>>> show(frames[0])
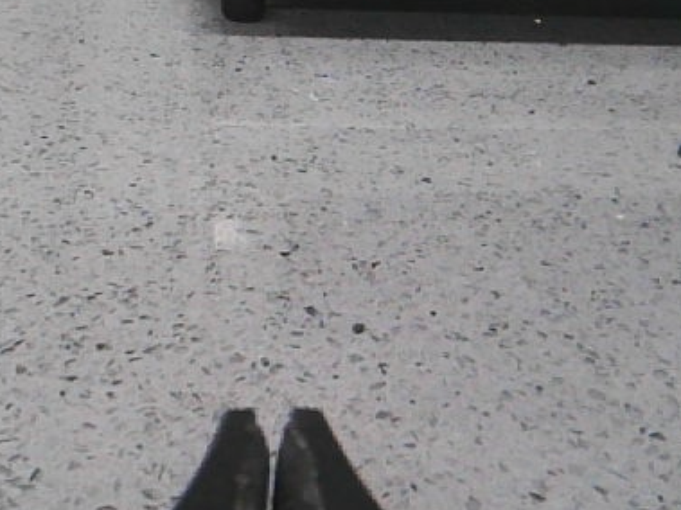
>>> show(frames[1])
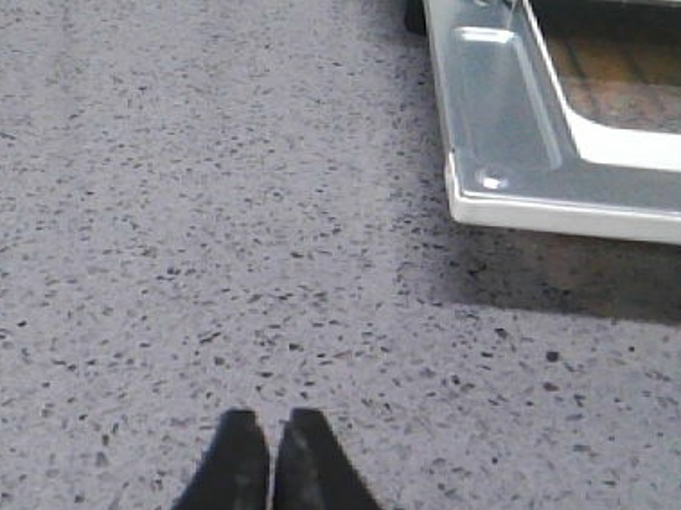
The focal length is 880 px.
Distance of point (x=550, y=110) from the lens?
8.9 in
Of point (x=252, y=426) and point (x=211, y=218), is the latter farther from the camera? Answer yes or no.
yes
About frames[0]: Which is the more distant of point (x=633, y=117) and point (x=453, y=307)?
point (x=633, y=117)
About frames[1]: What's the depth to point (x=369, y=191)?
10.1 in
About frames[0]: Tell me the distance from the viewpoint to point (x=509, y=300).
8.6 in
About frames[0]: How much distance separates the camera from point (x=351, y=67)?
12.6 in
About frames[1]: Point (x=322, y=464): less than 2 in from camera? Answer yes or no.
no
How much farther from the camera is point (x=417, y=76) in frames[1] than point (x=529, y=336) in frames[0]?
4.5 in
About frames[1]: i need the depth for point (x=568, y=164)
8.1 in
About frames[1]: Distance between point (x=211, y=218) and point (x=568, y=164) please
3.7 in
